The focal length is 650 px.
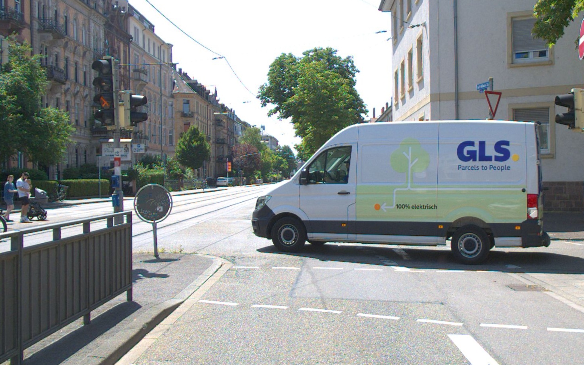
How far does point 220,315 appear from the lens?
743 centimetres

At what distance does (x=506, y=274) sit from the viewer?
1047 cm

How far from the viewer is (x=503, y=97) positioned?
22121mm

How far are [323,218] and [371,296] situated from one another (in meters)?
4.47

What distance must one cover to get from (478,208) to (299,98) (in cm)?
4204

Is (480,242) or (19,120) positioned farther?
(19,120)

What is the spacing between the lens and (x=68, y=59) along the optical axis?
58604 mm

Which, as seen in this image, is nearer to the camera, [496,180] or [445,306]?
[445,306]

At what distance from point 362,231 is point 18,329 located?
27.7 feet

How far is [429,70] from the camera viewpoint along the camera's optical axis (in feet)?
76.1

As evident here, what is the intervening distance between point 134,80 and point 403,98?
53.6m

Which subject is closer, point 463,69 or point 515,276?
point 515,276

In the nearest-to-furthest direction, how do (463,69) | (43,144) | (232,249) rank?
(232,249)
(463,69)
(43,144)

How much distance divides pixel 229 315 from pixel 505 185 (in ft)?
20.5

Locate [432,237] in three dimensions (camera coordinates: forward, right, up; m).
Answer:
(12.05, 2.62, -0.98)

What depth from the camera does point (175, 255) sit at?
40.0 ft

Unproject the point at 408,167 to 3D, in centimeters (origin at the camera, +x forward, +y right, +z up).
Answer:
(1223, 222, 28)

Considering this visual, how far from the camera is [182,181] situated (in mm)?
76225

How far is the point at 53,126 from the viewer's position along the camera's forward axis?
3802cm

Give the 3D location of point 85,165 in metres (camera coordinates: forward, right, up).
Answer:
(59.95, -18.67, 1.45)

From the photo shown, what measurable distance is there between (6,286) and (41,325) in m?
0.68

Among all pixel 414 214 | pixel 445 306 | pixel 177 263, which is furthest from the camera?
pixel 414 214

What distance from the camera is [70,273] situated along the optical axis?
5.89 meters
